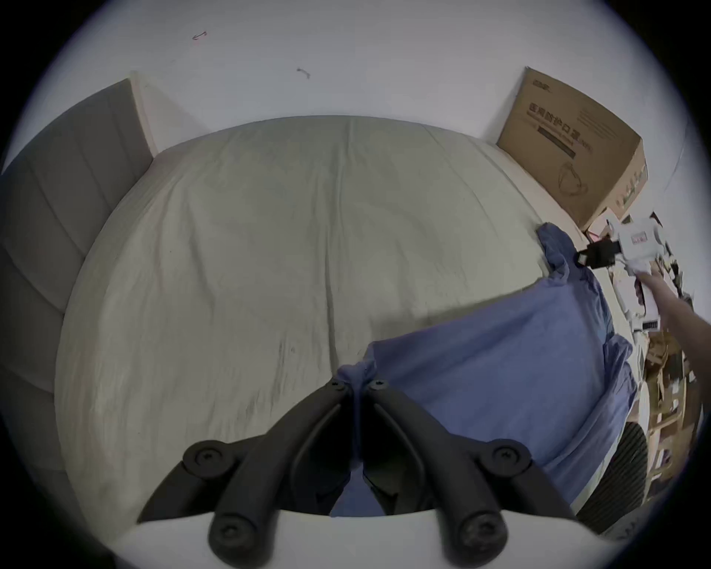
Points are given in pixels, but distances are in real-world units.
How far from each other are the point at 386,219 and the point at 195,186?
1.216 ft

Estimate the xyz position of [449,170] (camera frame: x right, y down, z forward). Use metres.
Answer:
(0.218, -0.267, 0.413)

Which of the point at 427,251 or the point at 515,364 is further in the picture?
the point at 427,251

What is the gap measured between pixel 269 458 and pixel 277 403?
128 mm

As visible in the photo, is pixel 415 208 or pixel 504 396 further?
pixel 415 208

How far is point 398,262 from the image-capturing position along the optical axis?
24.4cm

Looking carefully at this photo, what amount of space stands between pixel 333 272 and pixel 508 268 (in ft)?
0.853

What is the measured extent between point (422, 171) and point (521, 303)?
0.318m

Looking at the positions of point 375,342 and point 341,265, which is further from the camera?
point 341,265

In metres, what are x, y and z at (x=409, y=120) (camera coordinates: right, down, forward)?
(0.212, -0.650, 0.647)

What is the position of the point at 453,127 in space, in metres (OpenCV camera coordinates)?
(0.424, -0.684, 0.683)

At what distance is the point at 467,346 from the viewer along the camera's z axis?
188mm

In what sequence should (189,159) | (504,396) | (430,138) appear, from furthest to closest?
(430,138), (189,159), (504,396)

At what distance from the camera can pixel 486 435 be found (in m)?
0.144

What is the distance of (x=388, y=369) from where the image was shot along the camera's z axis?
0.566ft

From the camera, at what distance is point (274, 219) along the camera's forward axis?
0.264m

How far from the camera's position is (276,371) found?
167 millimetres

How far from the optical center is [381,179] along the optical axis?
343mm

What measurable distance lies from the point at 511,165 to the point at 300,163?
814mm

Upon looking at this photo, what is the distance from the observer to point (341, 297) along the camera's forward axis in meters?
0.212

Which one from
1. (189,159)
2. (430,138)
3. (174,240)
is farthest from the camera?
(430,138)

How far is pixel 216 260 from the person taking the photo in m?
0.220

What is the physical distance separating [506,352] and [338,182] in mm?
345
